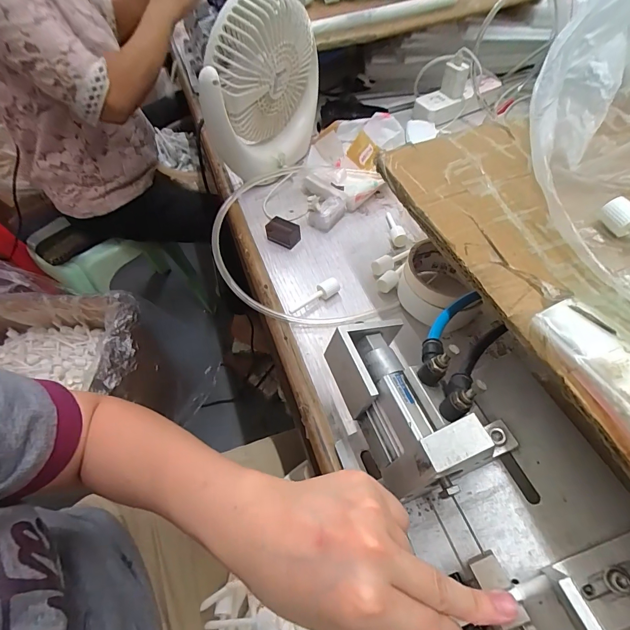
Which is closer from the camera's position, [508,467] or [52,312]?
[508,467]

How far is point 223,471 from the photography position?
232 millimetres

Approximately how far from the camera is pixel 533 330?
20.6 cm

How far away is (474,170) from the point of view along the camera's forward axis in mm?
309

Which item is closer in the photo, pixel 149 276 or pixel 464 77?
pixel 464 77

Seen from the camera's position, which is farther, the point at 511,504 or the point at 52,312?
the point at 52,312

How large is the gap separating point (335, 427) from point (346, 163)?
359mm

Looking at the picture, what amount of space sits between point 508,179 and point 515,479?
0.230 m

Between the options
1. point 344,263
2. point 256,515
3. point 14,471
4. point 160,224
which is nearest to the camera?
point 256,515

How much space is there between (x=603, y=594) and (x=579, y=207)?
9.75 inches

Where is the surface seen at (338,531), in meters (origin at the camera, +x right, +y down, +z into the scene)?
(0.011, 0.104, 0.175)

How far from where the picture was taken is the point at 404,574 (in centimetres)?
17.1

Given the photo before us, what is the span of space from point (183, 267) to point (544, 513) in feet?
3.877

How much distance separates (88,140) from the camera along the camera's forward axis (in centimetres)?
72.8

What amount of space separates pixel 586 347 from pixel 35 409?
333mm

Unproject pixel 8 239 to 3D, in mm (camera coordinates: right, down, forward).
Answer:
(-861, -213, 1027)

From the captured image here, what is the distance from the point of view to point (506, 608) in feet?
0.620

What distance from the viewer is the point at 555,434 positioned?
257 mm

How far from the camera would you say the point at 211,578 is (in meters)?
0.382

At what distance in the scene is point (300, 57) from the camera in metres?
0.479

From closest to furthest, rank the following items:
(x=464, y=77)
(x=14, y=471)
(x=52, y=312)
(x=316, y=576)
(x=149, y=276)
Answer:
(x=316, y=576), (x=14, y=471), (x=464, y=77), (x=52, y=312), (x=149, y=276)

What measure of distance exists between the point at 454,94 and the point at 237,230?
435 mm

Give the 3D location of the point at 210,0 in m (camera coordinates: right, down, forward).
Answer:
(-0.226, -0.677, 0.787)
